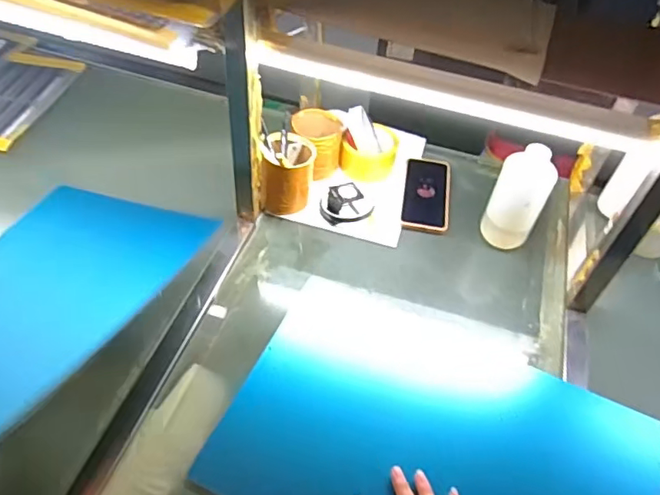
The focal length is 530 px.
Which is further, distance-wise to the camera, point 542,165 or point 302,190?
point 302,190

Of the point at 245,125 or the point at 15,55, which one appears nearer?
the point at 245,125

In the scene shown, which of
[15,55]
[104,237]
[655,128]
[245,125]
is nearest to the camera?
[655,128]

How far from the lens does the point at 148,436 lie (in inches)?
23.96

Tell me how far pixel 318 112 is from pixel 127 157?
0.527 meters

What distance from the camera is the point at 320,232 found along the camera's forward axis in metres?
0.838

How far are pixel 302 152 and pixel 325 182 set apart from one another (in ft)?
0.283

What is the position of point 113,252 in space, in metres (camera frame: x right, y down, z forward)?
(-0.318, 0.007, 0.782)

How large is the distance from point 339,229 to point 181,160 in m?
0.563

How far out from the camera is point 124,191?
1.222 metres

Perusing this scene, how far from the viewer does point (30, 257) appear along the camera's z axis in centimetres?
72.6

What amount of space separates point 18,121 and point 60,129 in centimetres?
12.9

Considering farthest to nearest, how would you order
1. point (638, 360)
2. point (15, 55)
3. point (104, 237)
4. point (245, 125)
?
point (638, 360) → point (15, 55) → point (104, 237) → point (245, 125)

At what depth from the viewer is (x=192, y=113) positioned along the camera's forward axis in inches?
46.81

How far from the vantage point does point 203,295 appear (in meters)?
0.758

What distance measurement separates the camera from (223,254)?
793 mm

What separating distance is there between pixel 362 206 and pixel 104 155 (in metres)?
0.644

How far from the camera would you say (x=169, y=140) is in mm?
1212

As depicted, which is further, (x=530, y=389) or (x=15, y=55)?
(x=15, y=55)

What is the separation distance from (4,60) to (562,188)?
1120mm

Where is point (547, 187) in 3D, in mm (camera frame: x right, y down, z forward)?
(310, -86, 759)

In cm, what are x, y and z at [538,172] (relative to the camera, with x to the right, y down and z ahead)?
(29.1, -10.4, 74.3)

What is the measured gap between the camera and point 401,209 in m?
0.873
